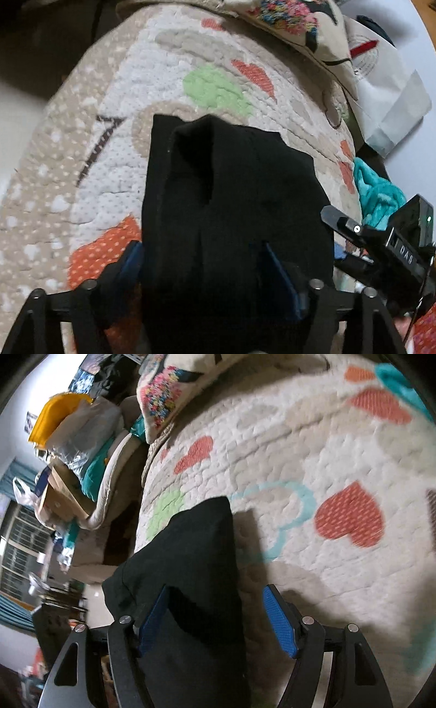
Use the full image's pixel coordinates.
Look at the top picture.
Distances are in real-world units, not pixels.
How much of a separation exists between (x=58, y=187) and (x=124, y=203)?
0.05 m

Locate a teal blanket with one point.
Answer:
(376, 196)

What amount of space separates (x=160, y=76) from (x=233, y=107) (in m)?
0.09

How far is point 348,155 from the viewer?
18.17 inches

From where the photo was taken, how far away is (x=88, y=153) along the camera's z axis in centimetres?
12.0

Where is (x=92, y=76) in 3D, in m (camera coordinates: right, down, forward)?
(-0.119, -0.102, 0.151)

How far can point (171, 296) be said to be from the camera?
0.09 meters

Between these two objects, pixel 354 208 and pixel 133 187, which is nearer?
pixel 133 187

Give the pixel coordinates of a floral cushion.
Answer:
[288, 11]

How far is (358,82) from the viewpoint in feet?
1.53

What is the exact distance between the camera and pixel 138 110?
0.489 ft

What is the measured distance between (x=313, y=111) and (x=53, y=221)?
0.48 m

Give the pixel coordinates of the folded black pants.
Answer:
[230,230]

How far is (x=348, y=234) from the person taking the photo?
0.15 m

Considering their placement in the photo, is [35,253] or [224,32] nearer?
[35,253]

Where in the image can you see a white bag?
(389, 100)

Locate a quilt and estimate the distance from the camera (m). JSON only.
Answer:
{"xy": [146, 153], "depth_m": 0.139}

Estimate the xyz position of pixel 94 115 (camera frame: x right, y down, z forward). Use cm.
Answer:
(-9.5, -5.0, 13.2)

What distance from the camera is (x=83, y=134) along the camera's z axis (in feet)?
0.41

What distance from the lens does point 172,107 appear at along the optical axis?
16.7 centimetres

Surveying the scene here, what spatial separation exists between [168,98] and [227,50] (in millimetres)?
175

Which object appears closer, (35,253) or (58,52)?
(35,253)
